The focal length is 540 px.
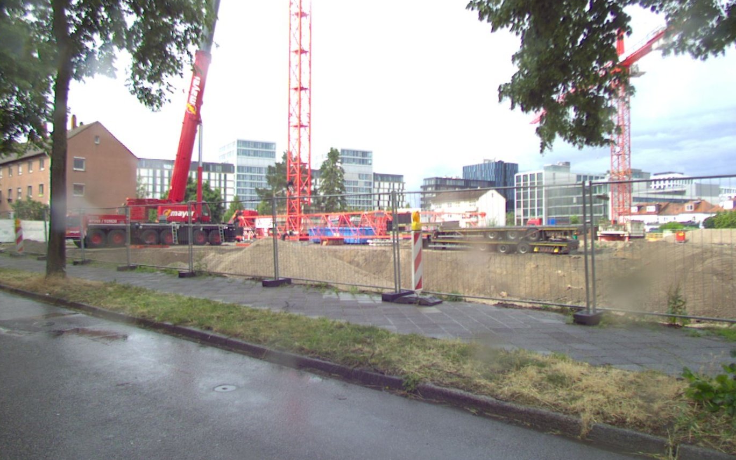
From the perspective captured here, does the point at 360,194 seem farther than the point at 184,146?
No

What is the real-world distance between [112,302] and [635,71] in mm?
9025

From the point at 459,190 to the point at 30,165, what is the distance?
62.5 m

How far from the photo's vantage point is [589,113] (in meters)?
6.49

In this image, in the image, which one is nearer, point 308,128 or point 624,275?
point 624,275

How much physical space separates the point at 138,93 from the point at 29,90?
296 inches

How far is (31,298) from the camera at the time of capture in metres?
11.1

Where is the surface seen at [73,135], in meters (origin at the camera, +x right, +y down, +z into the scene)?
(-32.28, -10.04, 56.94)

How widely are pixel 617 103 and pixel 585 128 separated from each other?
0.74 metres

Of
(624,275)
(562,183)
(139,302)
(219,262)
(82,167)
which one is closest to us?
(562,183)

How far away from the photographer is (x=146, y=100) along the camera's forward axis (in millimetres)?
15355

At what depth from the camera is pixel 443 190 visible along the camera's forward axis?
930 centimetres

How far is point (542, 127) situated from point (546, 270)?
26.8 m

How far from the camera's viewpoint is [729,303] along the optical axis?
2440 cm

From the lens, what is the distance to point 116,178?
59.5 m

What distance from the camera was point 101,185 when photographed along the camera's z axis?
191 feet

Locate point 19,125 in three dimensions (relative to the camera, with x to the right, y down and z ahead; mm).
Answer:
(-14737, -4277, 21814)

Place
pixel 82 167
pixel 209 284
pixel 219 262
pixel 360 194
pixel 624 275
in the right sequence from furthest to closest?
pixel 82 167 > pixel 219 262 > pixel 624 275 > pixel 209 284 > pixel 360 194

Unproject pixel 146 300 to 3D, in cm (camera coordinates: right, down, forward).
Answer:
(-405, 125, 966)

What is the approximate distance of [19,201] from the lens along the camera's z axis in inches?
2357

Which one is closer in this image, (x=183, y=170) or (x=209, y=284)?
(x=209, y=284)

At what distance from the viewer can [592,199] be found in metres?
7.79

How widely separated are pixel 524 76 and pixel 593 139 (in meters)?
1.07
